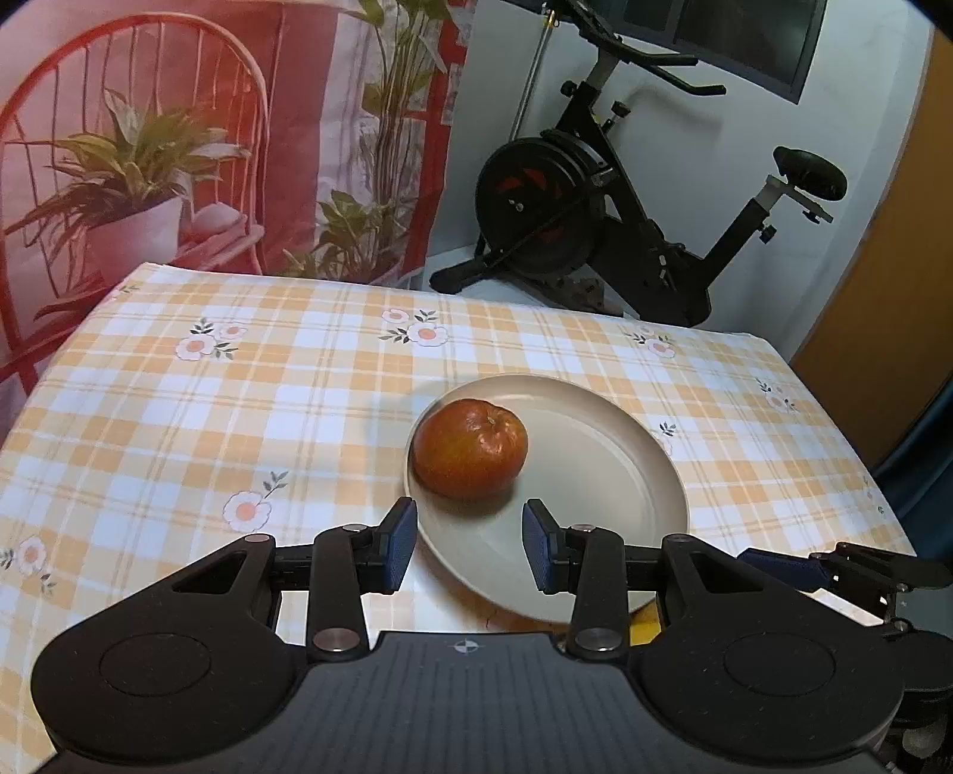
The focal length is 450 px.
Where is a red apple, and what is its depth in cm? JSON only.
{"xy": [468, 452], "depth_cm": 25.0}
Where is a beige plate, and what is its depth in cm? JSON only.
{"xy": [597, 468], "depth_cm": 31.9}
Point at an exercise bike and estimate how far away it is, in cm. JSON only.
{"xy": [544, 189], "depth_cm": 123.7}
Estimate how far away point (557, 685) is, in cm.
5.0
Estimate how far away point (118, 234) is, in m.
0.383
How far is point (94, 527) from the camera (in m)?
0.201
